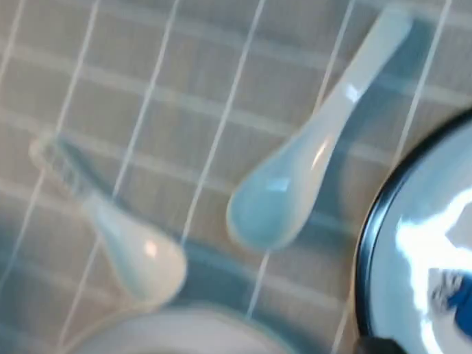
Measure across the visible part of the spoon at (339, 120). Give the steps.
Actual span ≈ 13.4 cm
Edge pixels: (240, 245), (403, 40)
Span in pixels = √((403 − 240)² + (245 − 40)²) = 262 px
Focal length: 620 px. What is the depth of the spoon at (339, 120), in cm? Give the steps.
Depth = focal length × actual span ÷ span in pixels = 620 × 13.4 ÷ 262 = 31.7 cm
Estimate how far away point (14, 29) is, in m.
0.37
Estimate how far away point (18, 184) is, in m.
0.36
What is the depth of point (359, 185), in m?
0.32
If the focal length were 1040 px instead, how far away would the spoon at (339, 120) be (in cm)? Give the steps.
Depth = focal length × actual span ÷ span in pixels = 1040 × 13.4 ÷ 262 = 53.2 cm
